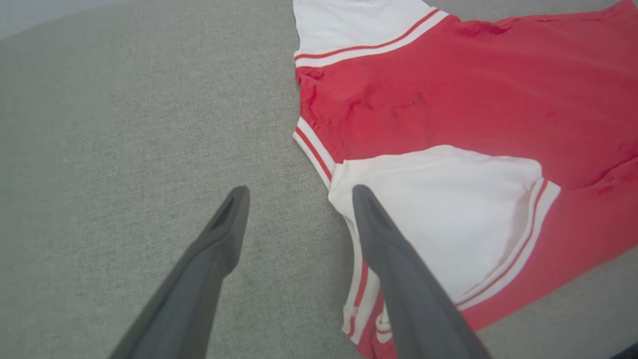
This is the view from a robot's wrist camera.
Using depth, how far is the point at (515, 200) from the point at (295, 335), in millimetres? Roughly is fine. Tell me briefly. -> Just about 170 mm.
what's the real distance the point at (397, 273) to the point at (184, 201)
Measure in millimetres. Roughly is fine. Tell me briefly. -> 163 mm or so.
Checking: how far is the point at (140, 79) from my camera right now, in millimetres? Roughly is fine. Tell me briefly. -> Roughly 237 mm.
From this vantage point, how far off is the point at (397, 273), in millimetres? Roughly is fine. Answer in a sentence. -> It's 71 mm away.
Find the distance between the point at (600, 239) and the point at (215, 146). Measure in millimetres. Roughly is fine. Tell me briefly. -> Somewhere around 284 mm.
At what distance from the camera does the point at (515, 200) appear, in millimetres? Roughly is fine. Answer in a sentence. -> The depth is 178 mm.
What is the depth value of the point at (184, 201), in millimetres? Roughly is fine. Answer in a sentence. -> It's 184 mm away.
